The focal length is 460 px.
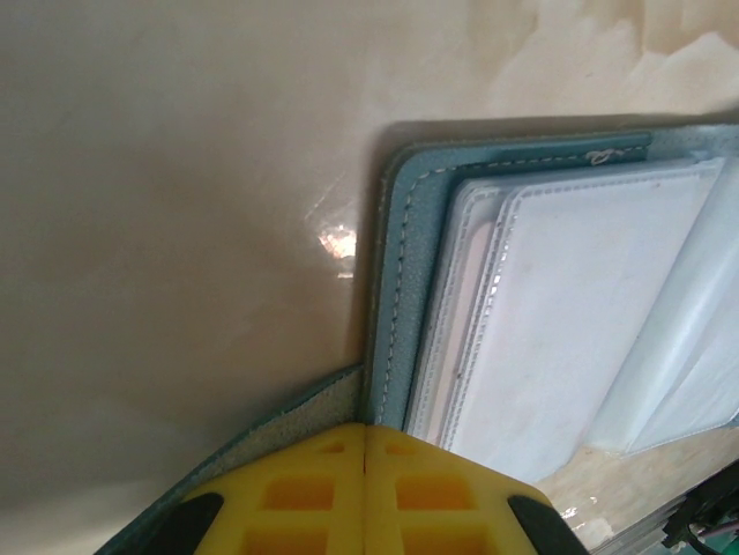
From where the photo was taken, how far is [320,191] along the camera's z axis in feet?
0.21

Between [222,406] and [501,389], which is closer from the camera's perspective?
[222,406]

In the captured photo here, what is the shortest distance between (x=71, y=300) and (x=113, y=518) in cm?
4.6

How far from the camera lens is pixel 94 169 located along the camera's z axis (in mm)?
50

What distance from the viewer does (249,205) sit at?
61 millimetres

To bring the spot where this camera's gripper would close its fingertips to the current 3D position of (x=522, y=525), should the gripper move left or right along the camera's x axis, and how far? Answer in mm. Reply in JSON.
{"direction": "right", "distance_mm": 20}

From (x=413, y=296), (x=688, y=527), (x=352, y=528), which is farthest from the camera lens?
(x=688, y=527)

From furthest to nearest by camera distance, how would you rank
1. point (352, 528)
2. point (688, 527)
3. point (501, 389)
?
1. point (688, 527)
2. point (501, 389)
3. point (352, 528)

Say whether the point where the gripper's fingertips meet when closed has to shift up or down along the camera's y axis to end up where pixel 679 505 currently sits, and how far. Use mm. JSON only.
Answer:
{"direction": "down", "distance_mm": 137}

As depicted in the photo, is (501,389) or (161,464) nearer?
(161,464)

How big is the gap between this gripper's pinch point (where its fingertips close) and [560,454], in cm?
7.8

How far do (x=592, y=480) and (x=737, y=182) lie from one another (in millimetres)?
149

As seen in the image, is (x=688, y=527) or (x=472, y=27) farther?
(x=688, y=527)

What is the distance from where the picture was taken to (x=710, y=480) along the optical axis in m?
0.34

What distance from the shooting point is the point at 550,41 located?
0.07m

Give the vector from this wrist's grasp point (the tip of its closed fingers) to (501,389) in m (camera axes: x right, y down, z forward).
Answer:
(0.031, -0.010, 0.008)

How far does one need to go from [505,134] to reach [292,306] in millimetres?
45

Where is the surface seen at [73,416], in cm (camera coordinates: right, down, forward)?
(-4.2, 1.9, 6.5)

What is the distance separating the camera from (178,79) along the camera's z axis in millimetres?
49

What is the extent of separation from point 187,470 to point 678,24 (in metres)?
0.12

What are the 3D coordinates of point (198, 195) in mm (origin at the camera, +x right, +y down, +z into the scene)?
(-21, -11, 57)

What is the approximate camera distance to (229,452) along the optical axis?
0.07 meters

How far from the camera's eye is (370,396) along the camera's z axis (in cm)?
8.7

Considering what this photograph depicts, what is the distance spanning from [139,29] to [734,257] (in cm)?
13.7

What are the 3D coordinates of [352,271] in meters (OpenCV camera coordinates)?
(-0.002, -0.002, 0.075)

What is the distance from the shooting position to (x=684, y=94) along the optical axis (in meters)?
0.09
